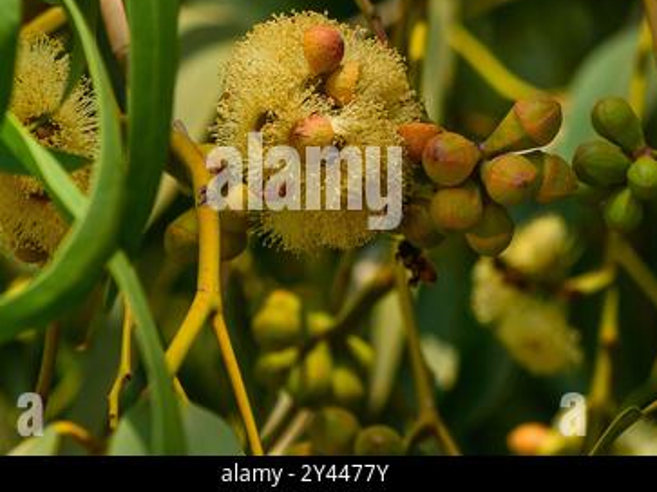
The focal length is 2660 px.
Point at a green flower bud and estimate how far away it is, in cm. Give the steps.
Position in the image: (525, 127)
Endpoints: (482, 151), (560, 107)
Size in pixels = √((560 − 482)² + (151 − 107)²) = 90 px
True size ≈ 1.4 cm
Distance = focal length × true size / size in pixels = 2660 × 1.4 / 90 = 41.4 cm
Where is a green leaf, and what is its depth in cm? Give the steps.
Position in the image: (152, 362)
Endpoints: (122, 252), (174, 453)
Size in pixels = √((174 − 122)² + (453 − 252)²) = 208 px
True size ≈ 2.8 cm
Distance = focal length × true size / size in pixels = 2660 × 2.8 / 208 = 35.8 cm
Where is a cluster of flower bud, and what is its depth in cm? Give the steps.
Position in the image: (485, 176)
Endpoints: (402, 225), (560, 125)
Size in pixels = √((560 − 402)² + (225 − 125)²) = 187 px
True size ≈ 2.9 cm
Distance = focal length × true size / size in pixels = 2660 × 2.9 / 187 = 41.3 cm
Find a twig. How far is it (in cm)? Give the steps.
Position in the image: (209, 290)
Endpoints: (180, 127), (252, 453)
Size in pixels = √((252 − 180)² + (453 − 127)²) = 334 px
True size ≈ 4.9 cm
Distance = focal length × true size / size in pixels = 2660 × 4.9 / 334 = 39.0 cm
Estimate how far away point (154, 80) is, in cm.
37.5
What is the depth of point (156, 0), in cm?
37.6
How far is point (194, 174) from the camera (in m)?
0.404
